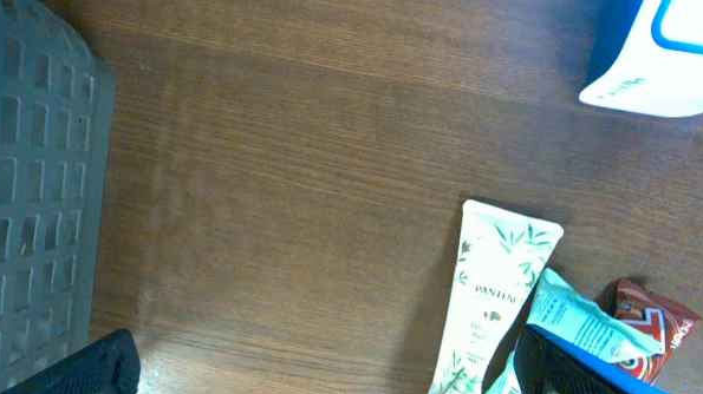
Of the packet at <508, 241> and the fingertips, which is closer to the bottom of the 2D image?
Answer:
the fingertips
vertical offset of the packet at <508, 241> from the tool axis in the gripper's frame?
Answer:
77 millimetres down
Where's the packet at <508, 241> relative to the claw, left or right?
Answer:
right
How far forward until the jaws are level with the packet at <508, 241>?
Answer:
185 millimetres
